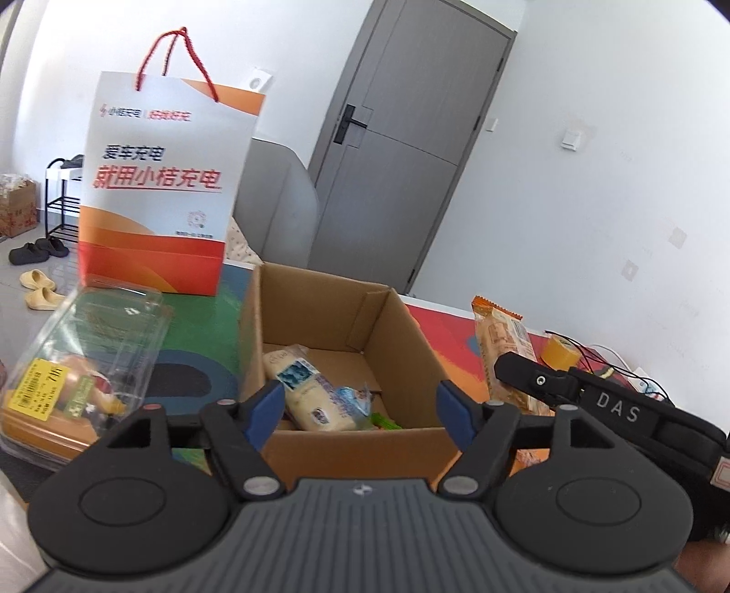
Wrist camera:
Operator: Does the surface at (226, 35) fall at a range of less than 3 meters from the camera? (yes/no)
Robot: Yes
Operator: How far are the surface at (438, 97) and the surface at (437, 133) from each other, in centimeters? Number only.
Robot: 21.8
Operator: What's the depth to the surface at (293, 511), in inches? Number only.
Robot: 2.0
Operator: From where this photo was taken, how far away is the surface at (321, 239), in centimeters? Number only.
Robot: 195.3
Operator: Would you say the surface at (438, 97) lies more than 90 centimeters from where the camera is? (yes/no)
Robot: Yes
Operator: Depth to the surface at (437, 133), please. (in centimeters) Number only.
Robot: 172.5
